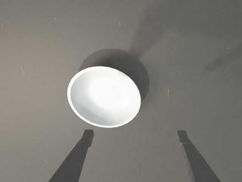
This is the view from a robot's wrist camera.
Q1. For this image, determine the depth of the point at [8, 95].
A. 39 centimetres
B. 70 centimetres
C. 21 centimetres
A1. C.

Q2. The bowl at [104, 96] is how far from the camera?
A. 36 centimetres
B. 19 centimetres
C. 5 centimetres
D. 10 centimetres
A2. B.

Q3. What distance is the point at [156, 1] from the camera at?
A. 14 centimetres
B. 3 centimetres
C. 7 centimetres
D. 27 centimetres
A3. A.

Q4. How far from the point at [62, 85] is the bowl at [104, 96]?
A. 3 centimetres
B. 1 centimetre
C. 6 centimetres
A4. C.

